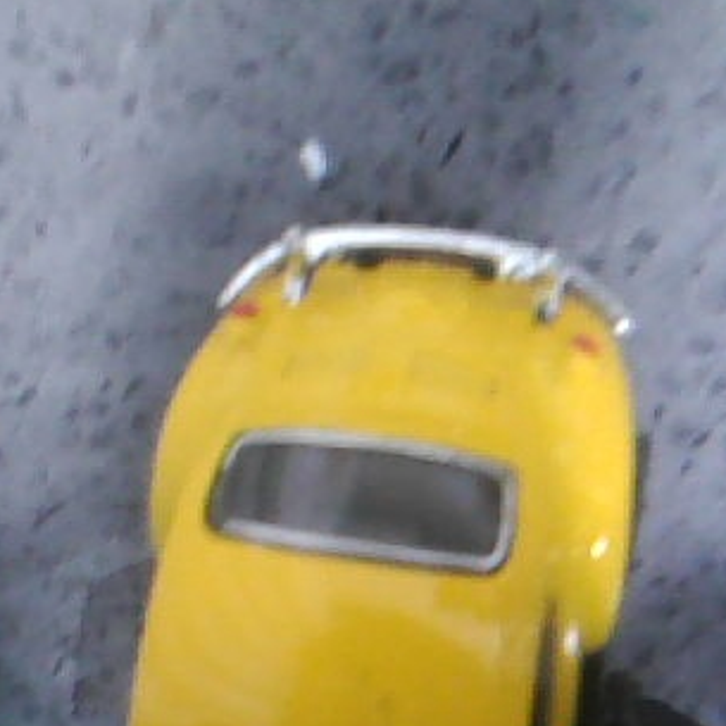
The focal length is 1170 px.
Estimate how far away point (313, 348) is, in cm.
10.2
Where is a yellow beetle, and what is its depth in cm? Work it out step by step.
Position in the image: (393, 477)
Edge pixels: (139, 667), (575, 711)
Size in pixels = sqrt((575 - 139)**2 + (711 - 667)**2) = 438 px
True size ~ 3.5 cm
Depth = focal length * true size / size in pixels = 1170 * 3.5 / 438 = 9.3 cm
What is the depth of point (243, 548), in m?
0.094
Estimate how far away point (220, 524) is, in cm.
9.6
